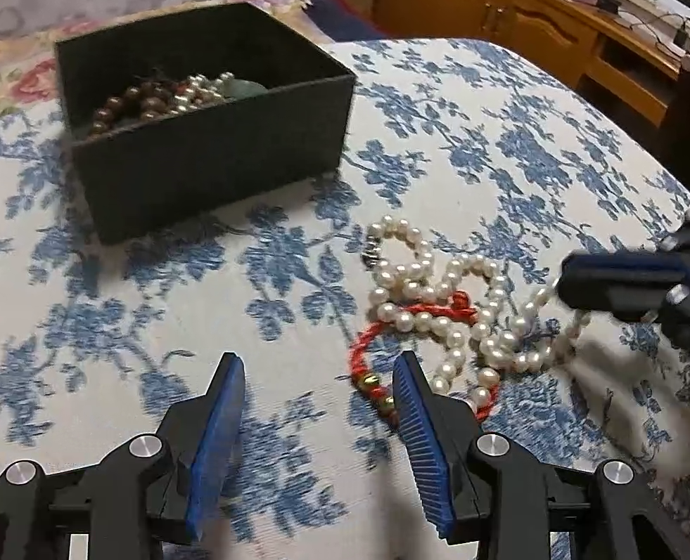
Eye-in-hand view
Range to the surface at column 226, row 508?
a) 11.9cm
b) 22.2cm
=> a)
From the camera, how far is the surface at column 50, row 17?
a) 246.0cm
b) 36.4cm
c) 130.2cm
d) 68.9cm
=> c)
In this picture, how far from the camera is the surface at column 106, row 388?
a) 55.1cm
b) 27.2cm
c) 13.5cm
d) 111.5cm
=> c)
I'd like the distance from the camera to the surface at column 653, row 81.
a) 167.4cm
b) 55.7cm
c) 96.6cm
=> c)
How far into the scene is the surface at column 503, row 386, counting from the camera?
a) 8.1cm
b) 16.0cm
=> b)
